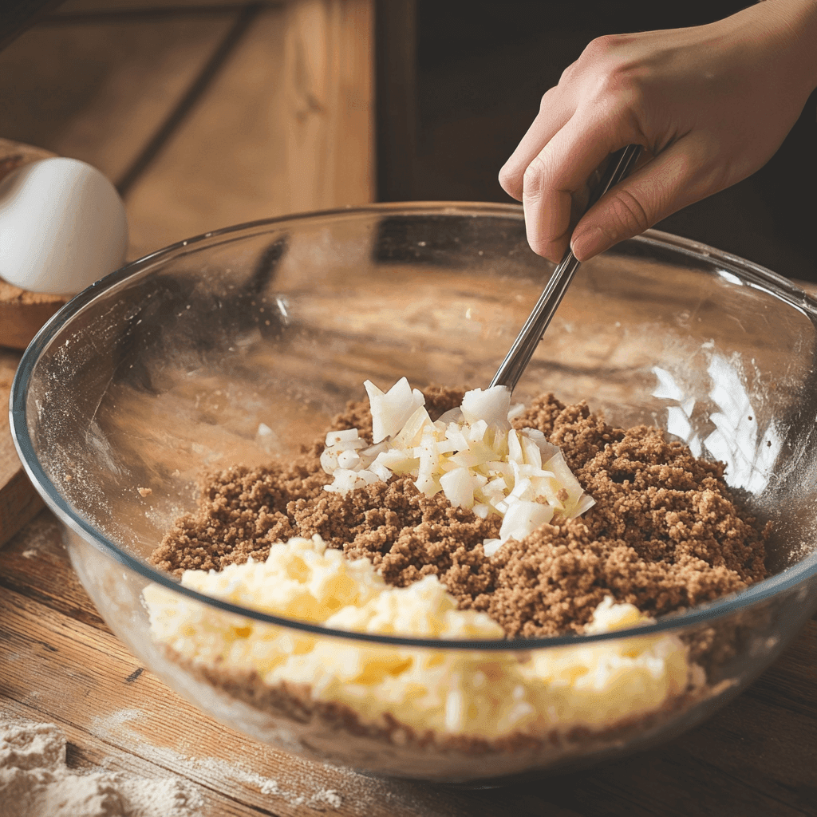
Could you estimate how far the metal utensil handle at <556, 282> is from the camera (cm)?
53.5
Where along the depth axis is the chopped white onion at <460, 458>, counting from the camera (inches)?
20.1
